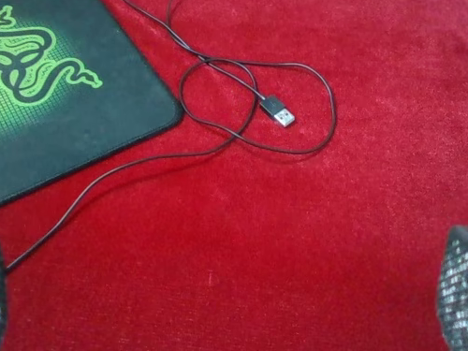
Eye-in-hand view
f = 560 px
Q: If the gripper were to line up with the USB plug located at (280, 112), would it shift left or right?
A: Right.
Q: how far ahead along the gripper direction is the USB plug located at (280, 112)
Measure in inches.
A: 13.0 inches.
